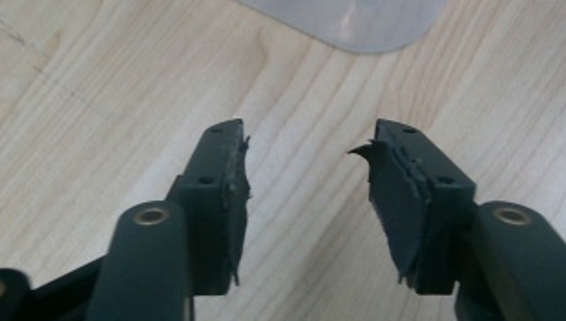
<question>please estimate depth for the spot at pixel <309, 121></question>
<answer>0.158 m.</answer>
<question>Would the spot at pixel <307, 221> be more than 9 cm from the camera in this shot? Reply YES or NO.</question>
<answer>YES.</answer>
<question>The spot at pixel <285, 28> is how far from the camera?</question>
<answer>0.176 m.</answer>
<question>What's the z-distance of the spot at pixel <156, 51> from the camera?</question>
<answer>0.185 m.</answer>
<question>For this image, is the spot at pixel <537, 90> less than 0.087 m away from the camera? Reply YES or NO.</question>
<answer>NO.</answer>
